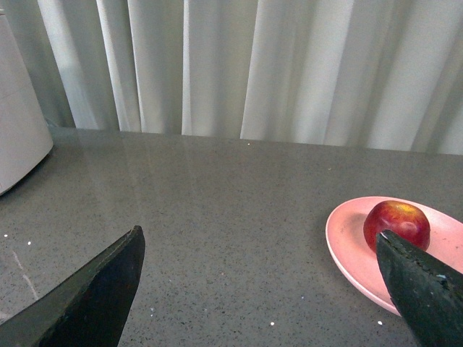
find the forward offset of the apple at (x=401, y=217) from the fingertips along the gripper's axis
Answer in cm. 22.3 cm
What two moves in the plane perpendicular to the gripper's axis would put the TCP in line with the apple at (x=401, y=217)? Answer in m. right: 0.216 m / down: 0.164 m
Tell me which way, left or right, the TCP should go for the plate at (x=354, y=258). right
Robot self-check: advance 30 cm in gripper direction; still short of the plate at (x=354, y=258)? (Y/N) N
